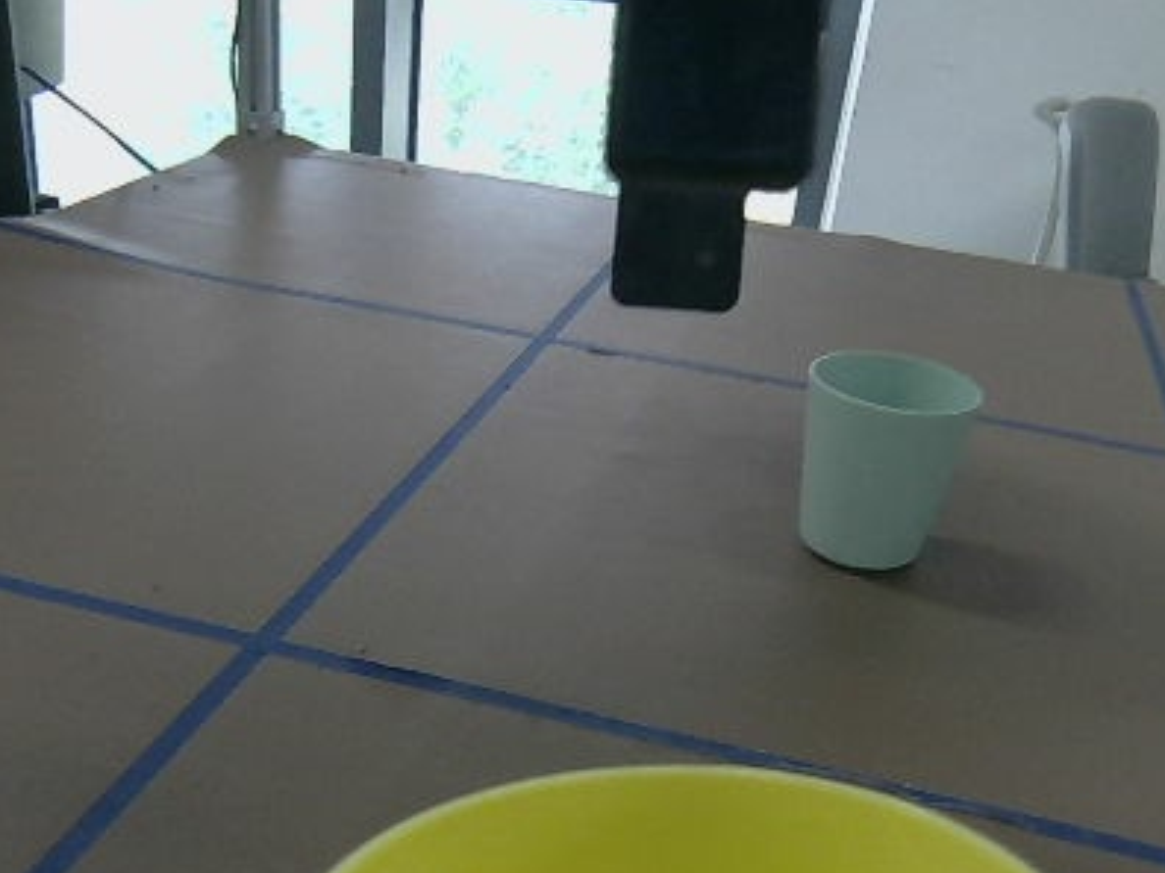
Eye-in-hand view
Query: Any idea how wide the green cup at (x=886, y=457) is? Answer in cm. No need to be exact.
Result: My estimate is 7 cm.
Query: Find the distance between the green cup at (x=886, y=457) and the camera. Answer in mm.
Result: Roughly 606 mm.
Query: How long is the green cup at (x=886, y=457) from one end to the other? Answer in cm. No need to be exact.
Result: It's 11 cm long.
